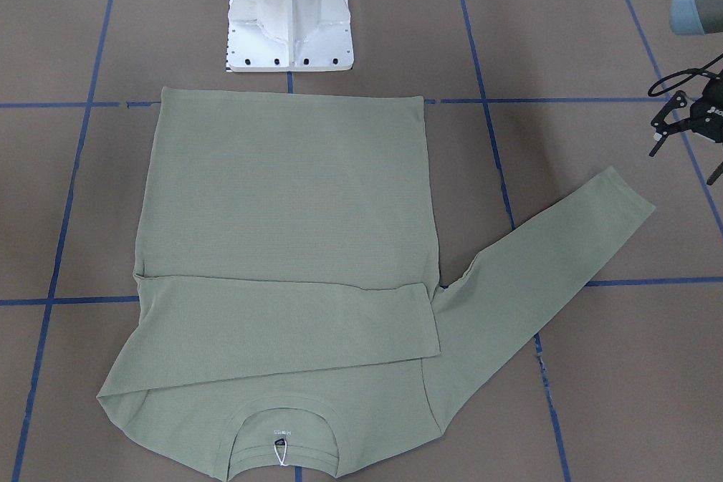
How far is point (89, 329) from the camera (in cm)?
79.0
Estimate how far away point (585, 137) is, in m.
1.001
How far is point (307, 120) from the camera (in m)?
0.980
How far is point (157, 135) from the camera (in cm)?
94.4
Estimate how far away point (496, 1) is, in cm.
114.7
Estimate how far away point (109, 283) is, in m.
0.825
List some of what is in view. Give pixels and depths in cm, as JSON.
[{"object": "green long-sleeve shirt", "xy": [297, 321], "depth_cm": 80.8}]
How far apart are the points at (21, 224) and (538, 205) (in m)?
0.930
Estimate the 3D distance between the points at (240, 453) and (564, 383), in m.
0.516
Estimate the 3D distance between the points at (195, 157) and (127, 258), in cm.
22.5
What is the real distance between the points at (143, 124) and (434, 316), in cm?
65.4
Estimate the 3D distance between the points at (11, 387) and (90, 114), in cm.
51.0
